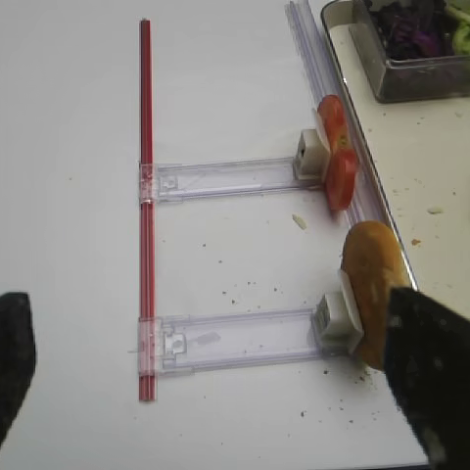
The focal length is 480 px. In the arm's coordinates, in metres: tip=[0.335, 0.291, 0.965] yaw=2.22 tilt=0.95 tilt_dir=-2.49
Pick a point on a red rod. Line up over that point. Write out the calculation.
Red rod: pixel (148, 286)
Where the gripper would land: (206, 445)
Error right in the image ≈ -0.043 m
Error up in the image ≈ 0.107 m
Image right, in the arm's axes = (cos(yaw), sin(yaw)) = (cos(2.22), sin(2.22)) = (-0.605, 0.797)
Image up, in the arm's axes = (-sin(yaw), cos(yaw)) = (-0.797, -0.605)
Move = error right * image right + error up * image up = -0.043 * (-0.605, 0.797) + 0.107 * (-0.797, -0.605) = (-0.059, -0.099) m
Goal = tip + move = (0.335, 0.291) + (-0.059, -0.099) = (0.276, 0.192) m
Distance to move = sqrt((-0.059)^2 + (-0.099)^2) = 0.115 m
Lined up to begin with (within 0.02 m)? 0.115 >= 0.02, so no
